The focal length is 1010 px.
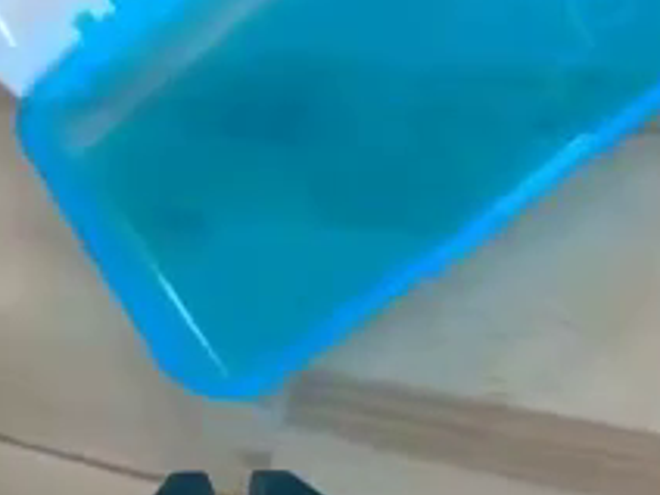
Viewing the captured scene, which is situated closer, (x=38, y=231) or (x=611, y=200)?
(x=611, y=200)

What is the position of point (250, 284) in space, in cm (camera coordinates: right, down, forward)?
(-2.5, 1.1, 30.8)

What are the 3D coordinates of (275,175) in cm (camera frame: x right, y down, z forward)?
(-1.8, -2.2, 32.2)

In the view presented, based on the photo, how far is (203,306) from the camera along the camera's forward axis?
1.014ft

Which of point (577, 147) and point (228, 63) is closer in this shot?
point (577, 147)

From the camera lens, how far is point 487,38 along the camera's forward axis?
323mm

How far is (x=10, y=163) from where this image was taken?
1.166ft

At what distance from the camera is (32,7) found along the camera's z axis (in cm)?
34.7

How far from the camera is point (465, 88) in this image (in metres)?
0.317

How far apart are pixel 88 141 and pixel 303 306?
9.7cm

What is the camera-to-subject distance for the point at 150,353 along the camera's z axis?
12.09 inches

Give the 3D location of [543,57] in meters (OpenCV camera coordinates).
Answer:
(0.060, -0.054, 0.315)

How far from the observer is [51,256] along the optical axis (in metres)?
0.334

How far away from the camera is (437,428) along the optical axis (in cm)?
27.7

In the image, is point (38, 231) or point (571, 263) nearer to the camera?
point (571, 263)

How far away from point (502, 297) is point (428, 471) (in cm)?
5.2

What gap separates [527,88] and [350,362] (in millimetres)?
95

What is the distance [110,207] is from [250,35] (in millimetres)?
74

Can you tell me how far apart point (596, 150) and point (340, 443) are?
4.15 inches

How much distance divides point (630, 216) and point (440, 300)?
54mm

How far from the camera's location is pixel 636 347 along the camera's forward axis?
0.897ft
